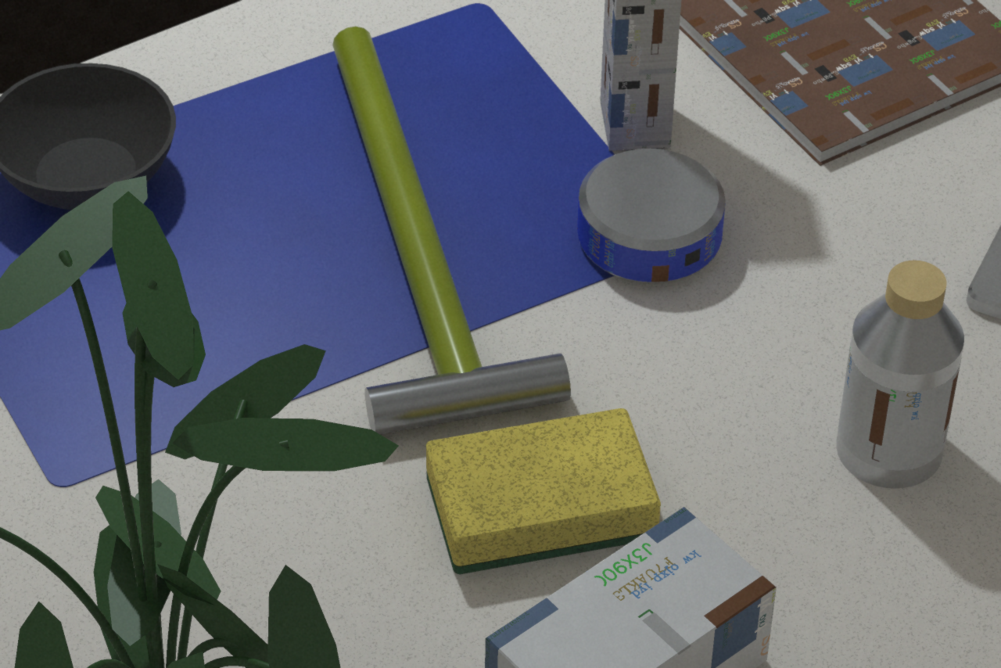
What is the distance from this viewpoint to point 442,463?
58.02 inches

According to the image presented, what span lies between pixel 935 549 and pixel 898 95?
13.77 inches

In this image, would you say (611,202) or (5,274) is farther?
(611,202)

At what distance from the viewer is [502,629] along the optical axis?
1.357 meters

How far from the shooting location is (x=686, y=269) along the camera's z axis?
1600mm

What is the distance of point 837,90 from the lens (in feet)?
5.606

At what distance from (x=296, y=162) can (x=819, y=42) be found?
0.338 meters

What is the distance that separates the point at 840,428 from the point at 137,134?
0.469 m

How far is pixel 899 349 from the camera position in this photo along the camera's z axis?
1435mm

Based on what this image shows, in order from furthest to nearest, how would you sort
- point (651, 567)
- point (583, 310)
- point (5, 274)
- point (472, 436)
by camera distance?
point (583, 310) → point (472, 436) → point (651, 567) → point (5, 274)

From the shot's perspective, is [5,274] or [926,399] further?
[926,399]

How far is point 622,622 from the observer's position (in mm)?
1361

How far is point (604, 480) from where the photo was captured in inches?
57.74

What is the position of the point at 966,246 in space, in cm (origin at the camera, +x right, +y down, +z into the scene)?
(27.3, -5.1, 163.2)

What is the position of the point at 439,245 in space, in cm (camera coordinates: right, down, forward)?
(-3.5, -5.1, 159.8)

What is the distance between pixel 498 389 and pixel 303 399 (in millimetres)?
111

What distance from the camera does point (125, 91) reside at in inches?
65.96
